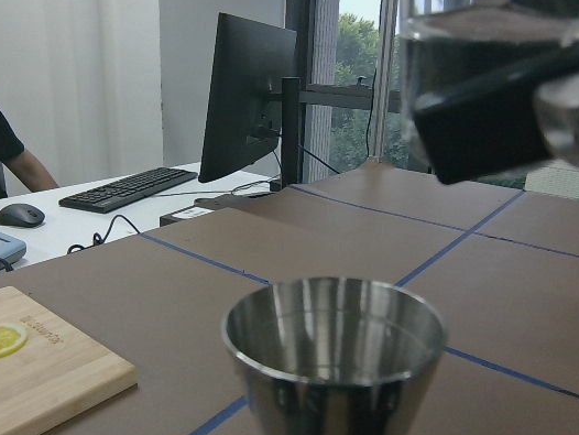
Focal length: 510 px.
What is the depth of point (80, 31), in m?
2.405
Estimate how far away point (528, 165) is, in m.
0.117
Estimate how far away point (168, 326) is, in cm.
54.7
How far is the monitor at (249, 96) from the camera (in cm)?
107.6
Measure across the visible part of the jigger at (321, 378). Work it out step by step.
True size ≈ 3.6 cm
Edges: (242, 378), (429, 378)
Size in pixels = 429 − 242 = 187 px
